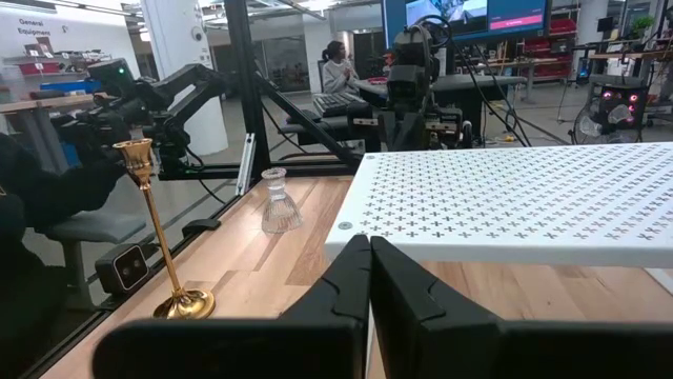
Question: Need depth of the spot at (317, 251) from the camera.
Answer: 47.5cm

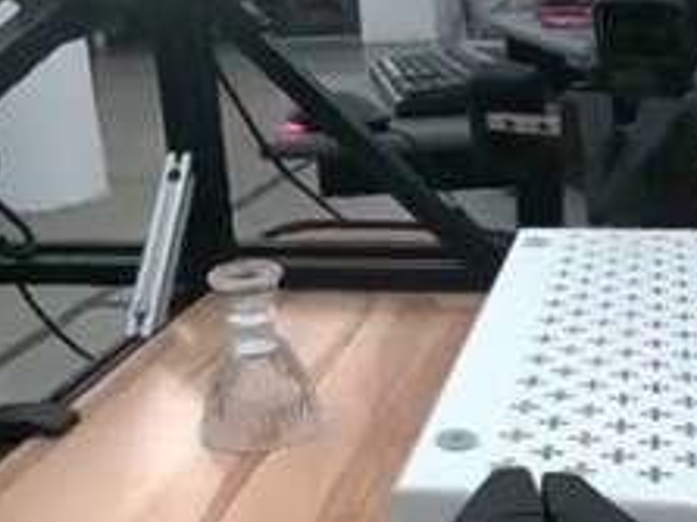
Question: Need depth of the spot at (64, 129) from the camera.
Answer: 372.7cm

